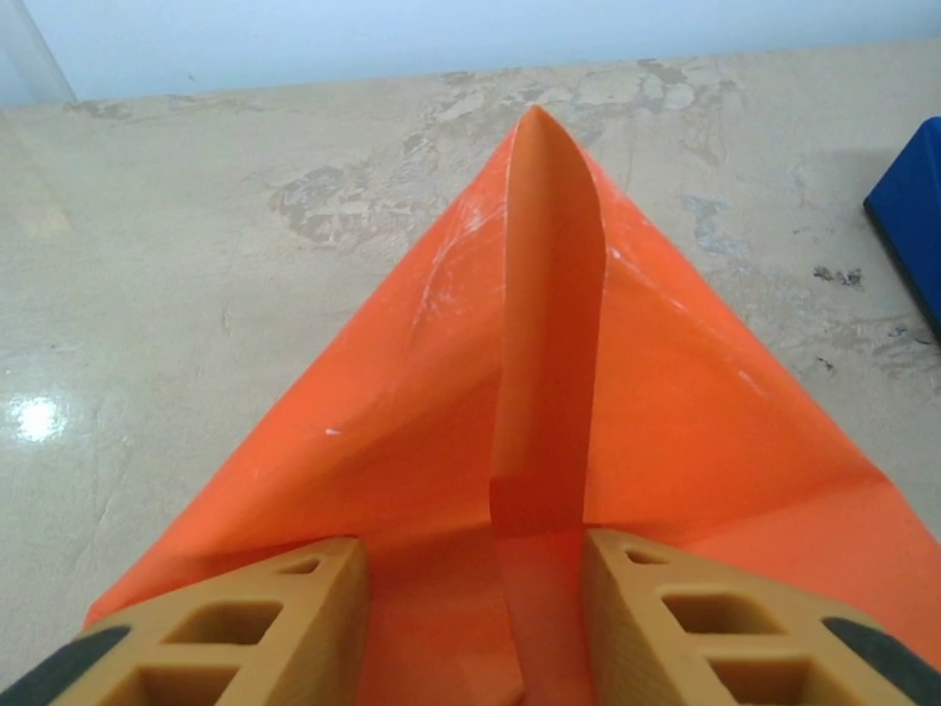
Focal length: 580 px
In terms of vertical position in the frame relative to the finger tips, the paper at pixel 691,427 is further up.
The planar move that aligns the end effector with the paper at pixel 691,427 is 3.4 centimeters to the right and 2.2 centimeters up.
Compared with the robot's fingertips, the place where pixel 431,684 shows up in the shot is lower.
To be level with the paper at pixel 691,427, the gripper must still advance 0.5 centimeters.
